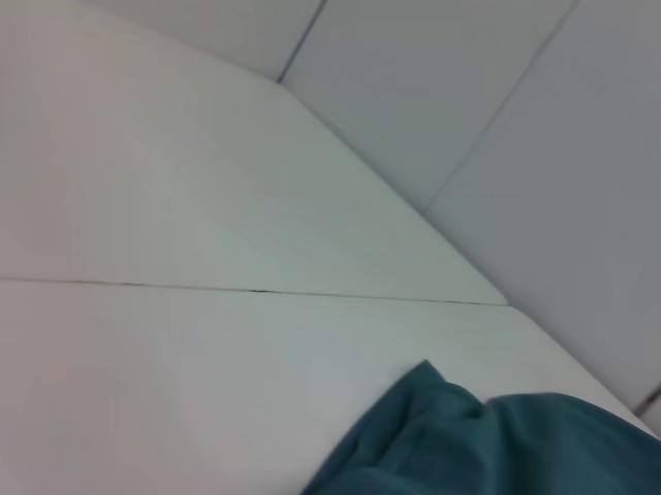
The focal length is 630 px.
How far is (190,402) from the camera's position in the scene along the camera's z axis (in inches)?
13.11

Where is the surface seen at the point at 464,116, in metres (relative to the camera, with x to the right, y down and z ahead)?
(0.202, -0.196, 0.912)

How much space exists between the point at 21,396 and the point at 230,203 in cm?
32.4

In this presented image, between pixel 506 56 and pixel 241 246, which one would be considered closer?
pixel 241 246

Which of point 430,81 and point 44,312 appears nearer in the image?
point 44,312

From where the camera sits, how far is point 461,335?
63.4 centimetres

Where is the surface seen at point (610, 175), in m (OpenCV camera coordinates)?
(0.353, -0.093, 0.781)

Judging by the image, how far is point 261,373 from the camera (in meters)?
0.388

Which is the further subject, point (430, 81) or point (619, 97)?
point (430, 81)

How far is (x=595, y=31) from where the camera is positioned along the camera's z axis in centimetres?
80.0

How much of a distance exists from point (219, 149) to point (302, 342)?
1.028 feet

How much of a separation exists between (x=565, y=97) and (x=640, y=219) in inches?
7.30

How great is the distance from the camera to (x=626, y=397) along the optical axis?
75.7 centimetres

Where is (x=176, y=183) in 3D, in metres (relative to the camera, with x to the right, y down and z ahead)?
(-0.129, -0.060, 0.550)

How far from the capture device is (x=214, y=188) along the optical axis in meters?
0.589

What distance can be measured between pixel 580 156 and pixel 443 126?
206mm

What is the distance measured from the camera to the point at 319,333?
0.472m

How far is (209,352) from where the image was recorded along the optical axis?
0.377 metres

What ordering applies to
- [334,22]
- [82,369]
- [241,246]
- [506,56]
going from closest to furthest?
[82,369] → [241,246] → [506,56] → [334,22]

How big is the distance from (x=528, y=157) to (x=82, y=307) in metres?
0.664

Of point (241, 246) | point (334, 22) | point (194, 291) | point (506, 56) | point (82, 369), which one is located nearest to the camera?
point (82, 369)

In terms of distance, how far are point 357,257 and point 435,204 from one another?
322 millimetres

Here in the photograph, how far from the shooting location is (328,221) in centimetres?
69.2
